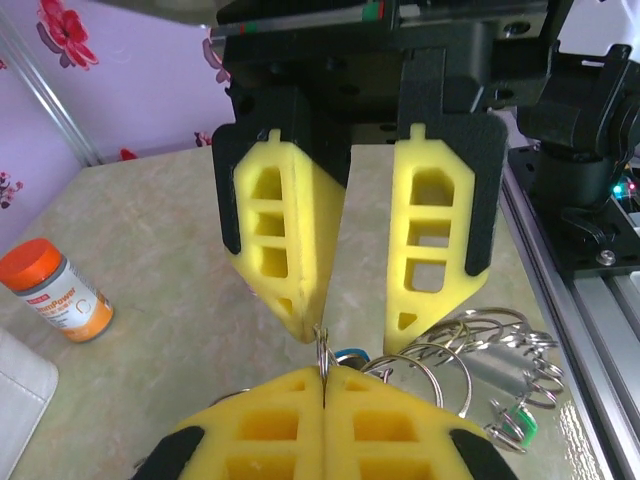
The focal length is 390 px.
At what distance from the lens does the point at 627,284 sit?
1.045ft

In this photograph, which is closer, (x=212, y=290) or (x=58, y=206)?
(x=212, y=290)

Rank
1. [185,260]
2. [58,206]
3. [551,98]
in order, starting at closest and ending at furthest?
[551,98]
[185,260]
[58,206]

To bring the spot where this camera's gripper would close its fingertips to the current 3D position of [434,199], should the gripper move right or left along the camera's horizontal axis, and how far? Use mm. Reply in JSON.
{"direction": "right", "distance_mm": 31}

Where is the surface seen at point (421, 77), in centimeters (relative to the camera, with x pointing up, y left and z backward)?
(3.9, -2.4, -9.4)

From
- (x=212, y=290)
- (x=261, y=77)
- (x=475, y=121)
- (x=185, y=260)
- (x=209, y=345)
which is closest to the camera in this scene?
(x=475, y=121)

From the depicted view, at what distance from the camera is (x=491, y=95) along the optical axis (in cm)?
11.8

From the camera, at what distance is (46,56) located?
67.2 centimetres

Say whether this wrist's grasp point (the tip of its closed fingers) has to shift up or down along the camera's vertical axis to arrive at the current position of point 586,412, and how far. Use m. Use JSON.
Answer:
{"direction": "down", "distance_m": 0.087}

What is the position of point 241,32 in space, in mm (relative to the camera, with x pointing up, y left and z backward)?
(59, 22, -111)

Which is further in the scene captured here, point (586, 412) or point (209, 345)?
point (209, 345)

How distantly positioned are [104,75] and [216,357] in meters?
0.589

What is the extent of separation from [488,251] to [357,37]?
0.206 feet

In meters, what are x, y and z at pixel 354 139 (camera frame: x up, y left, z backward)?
(0.039, -0.014, -0.155)

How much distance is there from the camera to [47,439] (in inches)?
13.37

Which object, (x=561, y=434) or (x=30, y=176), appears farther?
(x=30, y=176)

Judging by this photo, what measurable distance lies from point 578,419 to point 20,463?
0.434 metres

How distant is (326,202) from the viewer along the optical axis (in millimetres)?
137

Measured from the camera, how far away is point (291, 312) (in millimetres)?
122

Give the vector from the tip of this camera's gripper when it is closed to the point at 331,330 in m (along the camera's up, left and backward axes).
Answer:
(-0.052, -0.009, -0.259)

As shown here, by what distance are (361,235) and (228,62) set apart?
0.337m

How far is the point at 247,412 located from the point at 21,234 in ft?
2.478

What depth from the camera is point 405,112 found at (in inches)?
3.78

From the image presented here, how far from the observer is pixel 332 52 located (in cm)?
10.1

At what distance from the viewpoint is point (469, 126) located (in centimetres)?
9.2

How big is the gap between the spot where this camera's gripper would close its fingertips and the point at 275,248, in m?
0.039

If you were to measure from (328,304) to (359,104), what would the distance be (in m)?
0.270
